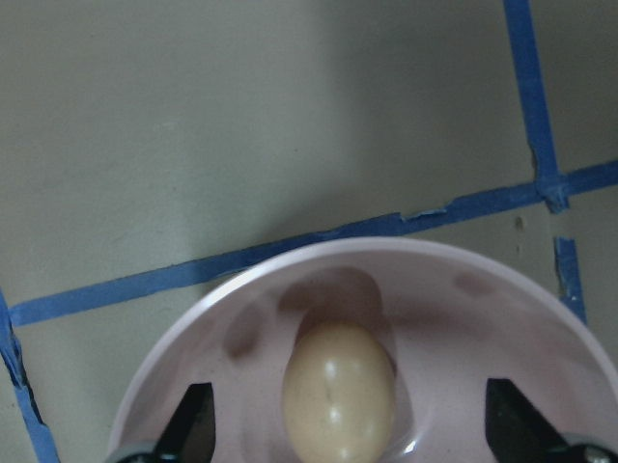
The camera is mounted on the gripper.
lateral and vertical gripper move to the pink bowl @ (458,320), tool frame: 0.04 meters to the right; 0.02 meters up
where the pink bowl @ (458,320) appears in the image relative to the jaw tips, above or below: above
